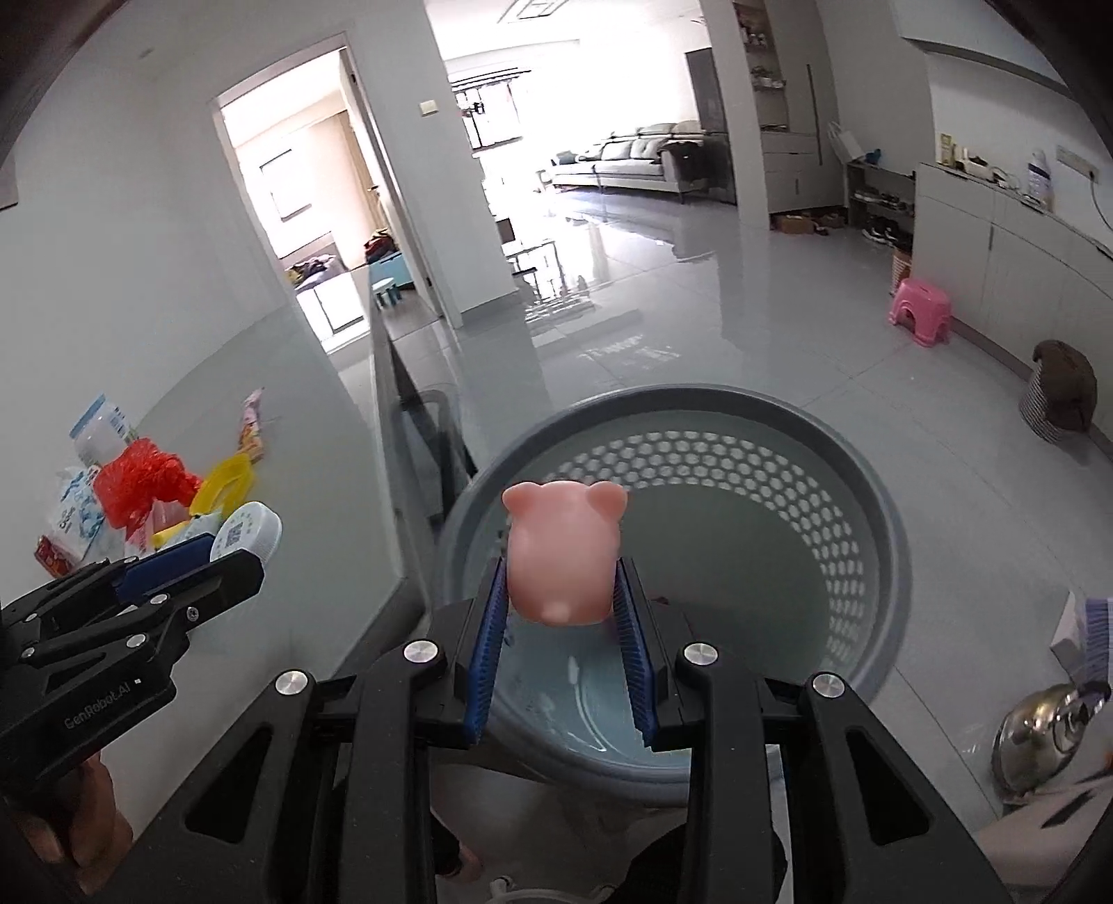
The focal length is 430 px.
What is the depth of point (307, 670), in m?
0.177
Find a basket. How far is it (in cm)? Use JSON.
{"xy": [856, 501], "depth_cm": 20.9}
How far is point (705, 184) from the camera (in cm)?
347.2
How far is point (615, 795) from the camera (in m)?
0.131
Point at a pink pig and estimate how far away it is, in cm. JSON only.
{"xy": [564, 557], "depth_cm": 10.8}
